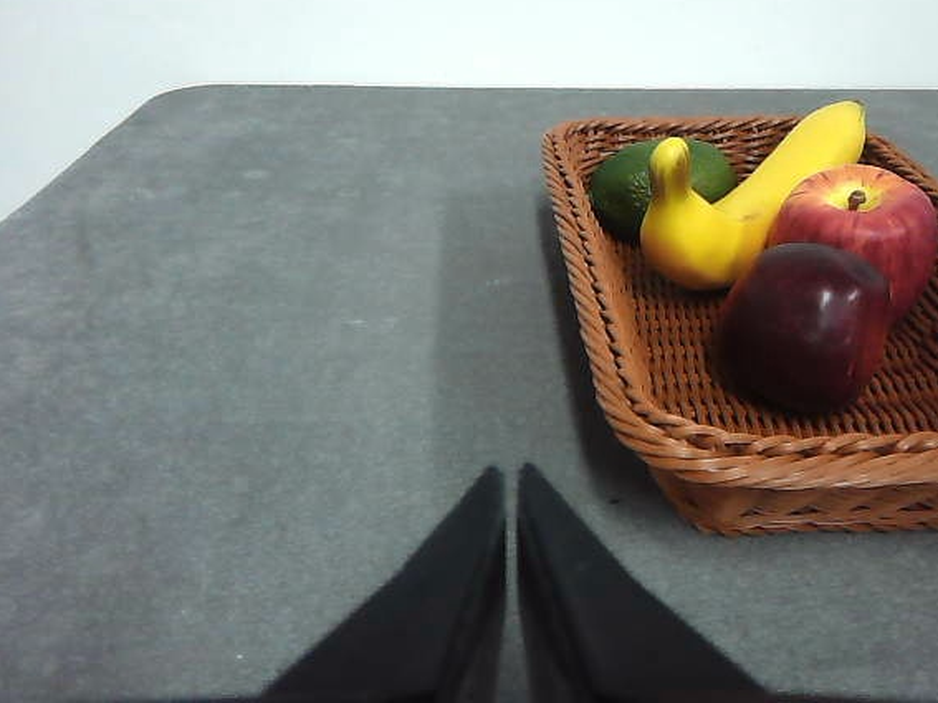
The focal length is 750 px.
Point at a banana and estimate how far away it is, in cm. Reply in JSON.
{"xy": [740, 209], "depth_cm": 35.9}
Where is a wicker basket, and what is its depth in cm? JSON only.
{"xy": [634, 382], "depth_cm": 23.3}
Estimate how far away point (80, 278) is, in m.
0.401
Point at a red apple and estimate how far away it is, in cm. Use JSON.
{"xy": [857, 222], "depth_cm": 31.4}
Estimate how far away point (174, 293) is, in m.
0.390
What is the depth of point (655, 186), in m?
0.317
